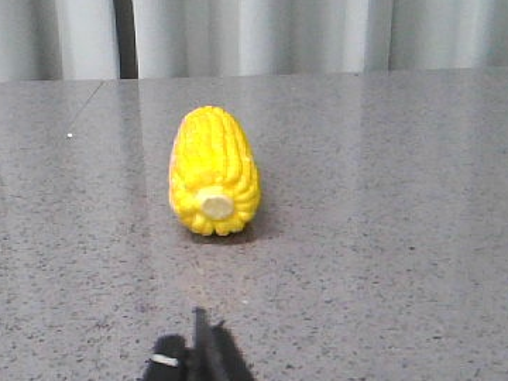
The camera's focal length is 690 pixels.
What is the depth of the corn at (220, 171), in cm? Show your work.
Actual size ≈ 5.1 cm
Edges: (168, 171), (258, 171)
Apparent size = 258 - 168 = 90 px
Distance = focal length · actual size / apparent size = 690 · 5.1 / 90 = 39.1 cm
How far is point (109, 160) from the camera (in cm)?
51.4
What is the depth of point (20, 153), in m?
0.540
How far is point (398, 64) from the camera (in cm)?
75.2
